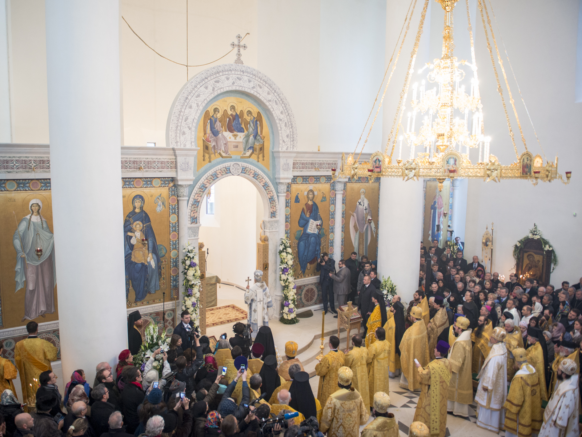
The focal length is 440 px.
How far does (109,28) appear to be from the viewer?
599cm

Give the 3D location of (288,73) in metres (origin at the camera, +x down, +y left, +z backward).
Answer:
(-4.23, 0.09, -12.99)

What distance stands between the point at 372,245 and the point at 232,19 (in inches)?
332

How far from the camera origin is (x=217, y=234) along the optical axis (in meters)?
16.7

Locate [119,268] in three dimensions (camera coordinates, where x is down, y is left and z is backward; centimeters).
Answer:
(73, 250, -638)

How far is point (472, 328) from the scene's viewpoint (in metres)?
9.02

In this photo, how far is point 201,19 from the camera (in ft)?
45.8

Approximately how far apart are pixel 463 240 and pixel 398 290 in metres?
6.08

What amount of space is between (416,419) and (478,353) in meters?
2.20

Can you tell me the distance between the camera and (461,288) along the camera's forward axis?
10.8m

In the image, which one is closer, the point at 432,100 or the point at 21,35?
the point at 432,100

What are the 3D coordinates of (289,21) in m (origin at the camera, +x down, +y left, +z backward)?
(-5.73, 0.05, -12.93)

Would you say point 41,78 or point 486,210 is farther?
point 486,210

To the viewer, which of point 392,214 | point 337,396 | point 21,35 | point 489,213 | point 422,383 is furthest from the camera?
point 489,213

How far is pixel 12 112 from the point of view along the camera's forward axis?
9.06 metres

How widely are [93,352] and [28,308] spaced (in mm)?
3341

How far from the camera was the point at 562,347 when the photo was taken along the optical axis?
21.7 feet

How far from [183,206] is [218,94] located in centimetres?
274

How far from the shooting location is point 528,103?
13253mm

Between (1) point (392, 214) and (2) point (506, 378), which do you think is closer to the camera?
(2) point (506, 378)

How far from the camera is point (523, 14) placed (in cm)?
1322

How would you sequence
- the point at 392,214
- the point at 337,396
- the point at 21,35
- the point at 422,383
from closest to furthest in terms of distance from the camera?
1. the point at 337,396
2. the point at 422,383
3. the point at 21,35
4. the point at 392,214

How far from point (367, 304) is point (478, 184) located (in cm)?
701
